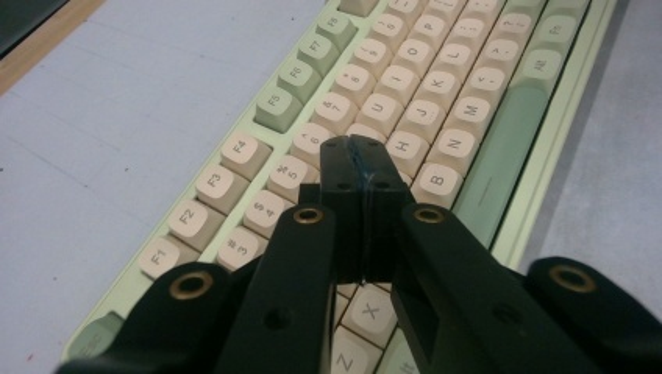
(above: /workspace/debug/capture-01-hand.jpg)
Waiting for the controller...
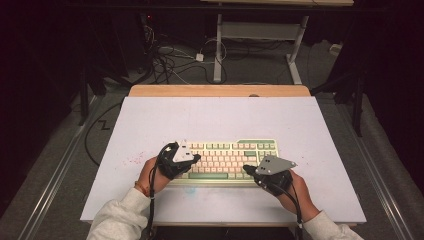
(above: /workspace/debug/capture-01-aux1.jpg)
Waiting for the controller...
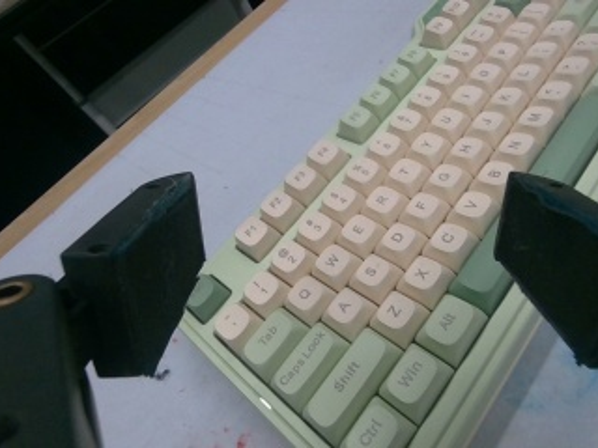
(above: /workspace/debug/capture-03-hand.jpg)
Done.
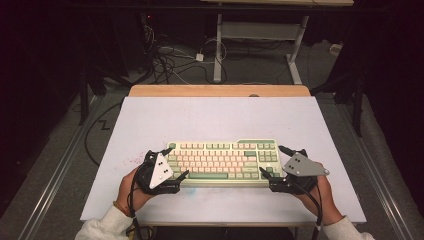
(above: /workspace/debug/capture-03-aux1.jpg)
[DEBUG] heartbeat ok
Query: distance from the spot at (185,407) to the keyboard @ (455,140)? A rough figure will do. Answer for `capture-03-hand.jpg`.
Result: They're about 0.19 meters apart.
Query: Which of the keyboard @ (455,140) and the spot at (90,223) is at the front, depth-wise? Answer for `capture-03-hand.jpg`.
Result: The keyboard @ (455,140) is in front.
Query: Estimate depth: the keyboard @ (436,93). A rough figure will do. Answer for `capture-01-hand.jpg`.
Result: I'd estimate 0.15 meters.
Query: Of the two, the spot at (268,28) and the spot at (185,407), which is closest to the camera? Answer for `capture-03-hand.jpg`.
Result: Should be the spot at (185,407).
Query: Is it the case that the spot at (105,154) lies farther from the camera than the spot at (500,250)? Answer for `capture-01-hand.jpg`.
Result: yes
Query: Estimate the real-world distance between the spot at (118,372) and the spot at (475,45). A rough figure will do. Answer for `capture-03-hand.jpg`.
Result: Around 0.24 meters, point to point.
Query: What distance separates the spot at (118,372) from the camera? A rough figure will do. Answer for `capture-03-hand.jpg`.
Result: Looks like 0.08 meters.
